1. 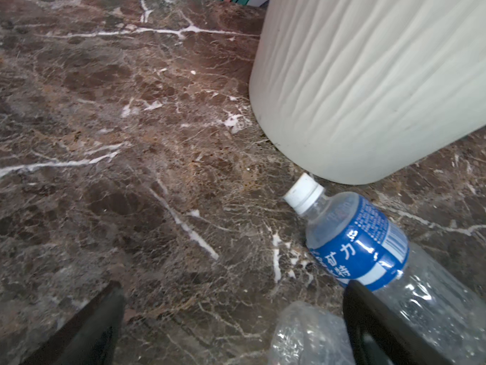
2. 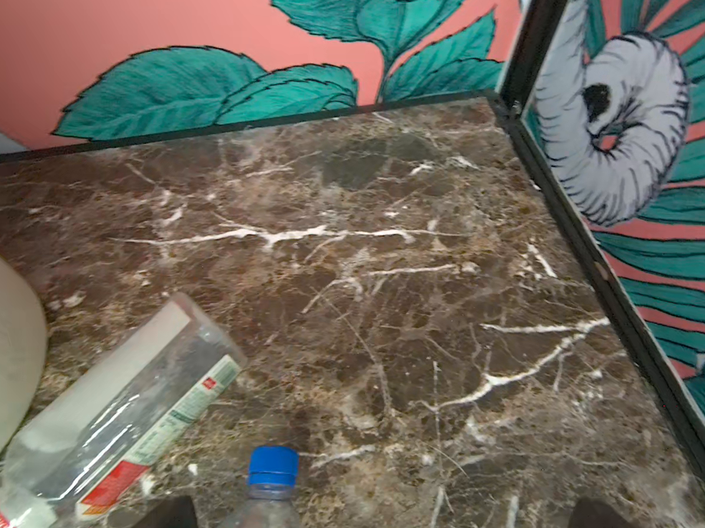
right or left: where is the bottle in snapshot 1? right
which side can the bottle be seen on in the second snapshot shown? left
